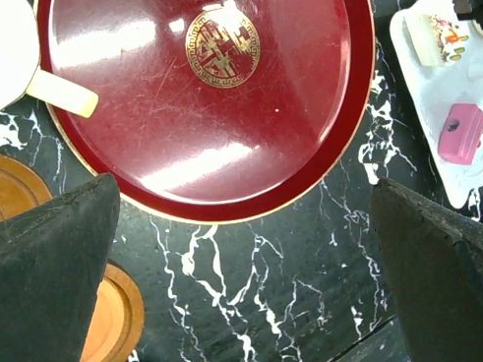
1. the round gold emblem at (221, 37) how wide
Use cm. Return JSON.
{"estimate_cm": 6.7}
